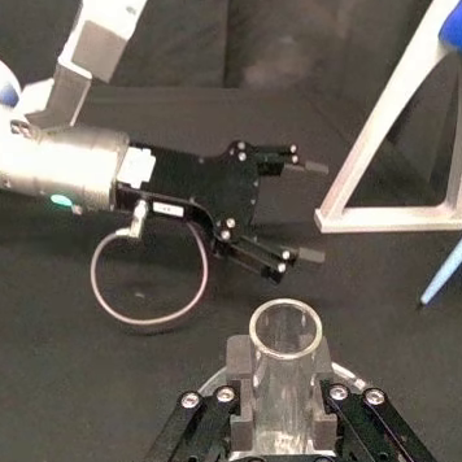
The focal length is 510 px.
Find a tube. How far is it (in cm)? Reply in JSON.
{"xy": [288, 388], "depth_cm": 14.1}
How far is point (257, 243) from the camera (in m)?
0.34
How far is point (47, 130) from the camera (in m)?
0.33
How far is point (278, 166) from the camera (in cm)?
38.9
